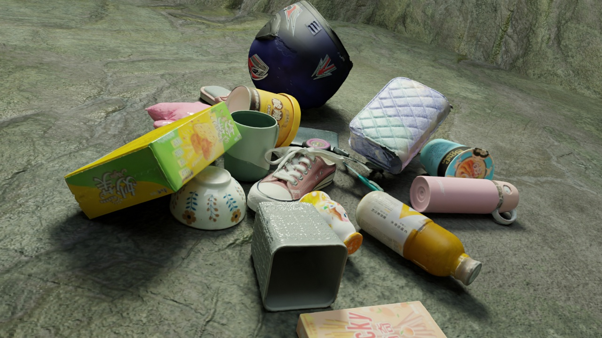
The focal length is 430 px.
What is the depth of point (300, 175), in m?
0.679
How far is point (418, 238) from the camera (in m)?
0.593
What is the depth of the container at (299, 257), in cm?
53.1
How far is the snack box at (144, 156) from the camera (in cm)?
62.6
